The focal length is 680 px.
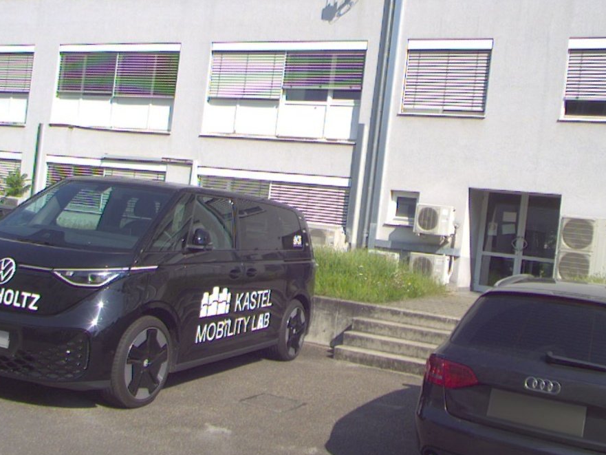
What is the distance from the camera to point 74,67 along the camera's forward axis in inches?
777

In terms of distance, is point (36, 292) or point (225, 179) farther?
point (225, 179)

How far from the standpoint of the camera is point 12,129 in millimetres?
20418

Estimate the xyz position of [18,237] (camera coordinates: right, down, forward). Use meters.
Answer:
(-2.41, 0.09, 5.85)

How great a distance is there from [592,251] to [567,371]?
9.83 m

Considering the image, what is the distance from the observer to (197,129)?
1753 cm

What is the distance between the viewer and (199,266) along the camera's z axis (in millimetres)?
6285

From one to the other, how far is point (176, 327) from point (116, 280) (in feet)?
2.78

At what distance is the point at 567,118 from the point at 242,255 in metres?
9.34

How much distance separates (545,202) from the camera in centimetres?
1651

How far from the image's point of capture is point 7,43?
68.2ft

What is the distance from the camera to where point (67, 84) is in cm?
1988

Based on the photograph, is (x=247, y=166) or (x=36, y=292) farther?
(x=247, y=166)

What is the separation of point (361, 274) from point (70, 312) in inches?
235

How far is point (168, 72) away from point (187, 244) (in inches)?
692

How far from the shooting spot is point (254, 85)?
16975mm

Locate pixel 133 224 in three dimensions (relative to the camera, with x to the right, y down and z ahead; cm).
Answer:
(-191, -3, 773)

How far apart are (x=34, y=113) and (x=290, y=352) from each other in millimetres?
14834

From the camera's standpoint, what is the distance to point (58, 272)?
17.4ft

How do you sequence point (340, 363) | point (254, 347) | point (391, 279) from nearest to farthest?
point (254, 347), point (340, 363), point (391, 279)

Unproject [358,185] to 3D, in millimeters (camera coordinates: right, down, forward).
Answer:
(1245, -907, 15332)

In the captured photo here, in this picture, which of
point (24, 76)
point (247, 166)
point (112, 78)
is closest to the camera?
point (247, 166)

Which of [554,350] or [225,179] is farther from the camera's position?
[225,179]
